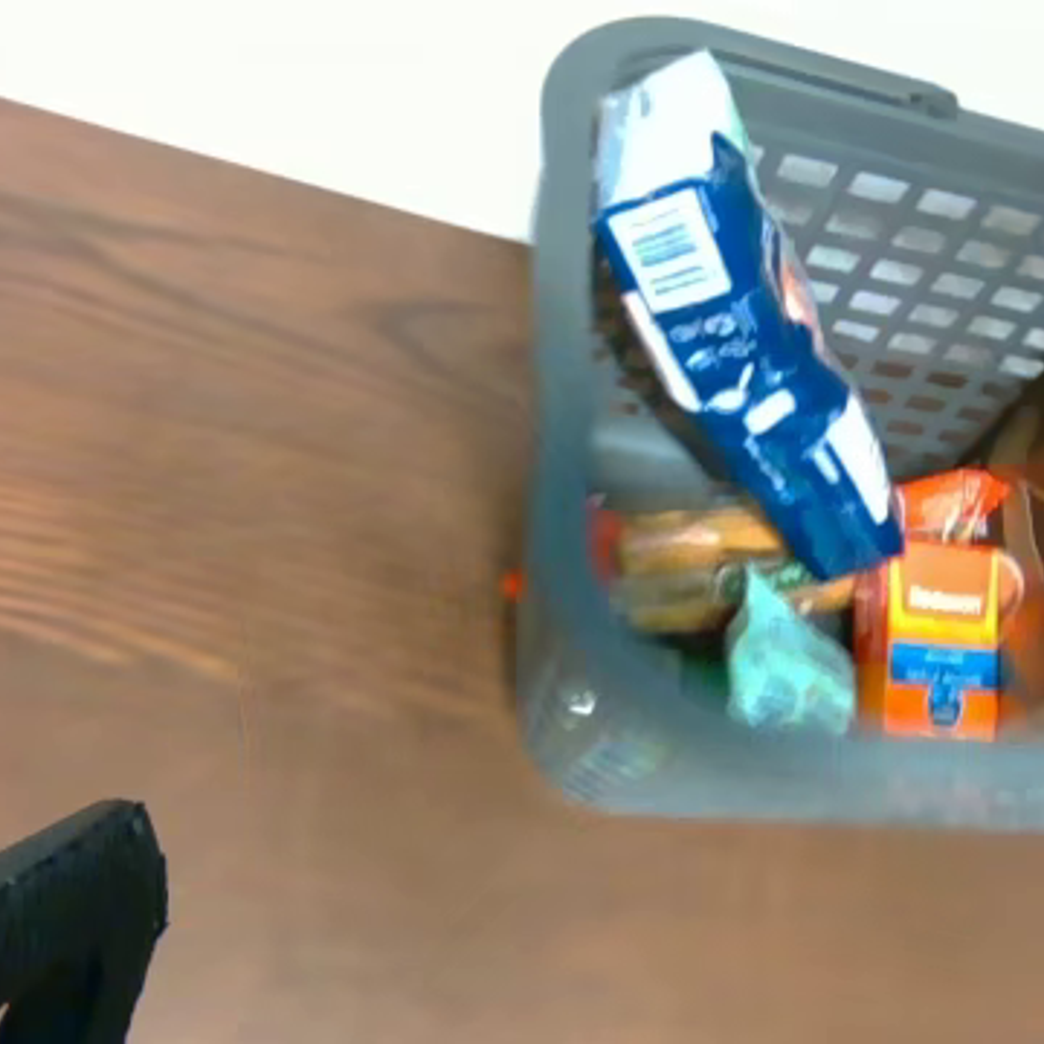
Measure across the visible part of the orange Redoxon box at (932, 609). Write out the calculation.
Actual size: about 7.7 cm
Endpoints: (856, 608), (998, 611)
Size in pixels = sqrt((998 - 856)^2 + (611 - 608)^2) = 142 px
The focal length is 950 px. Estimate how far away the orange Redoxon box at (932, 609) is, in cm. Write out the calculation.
Distance = focal length * actual size / size in pixels = 950 * 7.7 / 142 = 51.5 cm
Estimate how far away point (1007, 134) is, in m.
0.416
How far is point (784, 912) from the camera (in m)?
0.505
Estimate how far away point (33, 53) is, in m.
0.574
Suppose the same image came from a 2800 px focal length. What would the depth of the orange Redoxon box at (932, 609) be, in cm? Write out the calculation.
Distance = focal length * actual size / size in pixels = 2800 * 7.7 / 142 = 151.8 cm
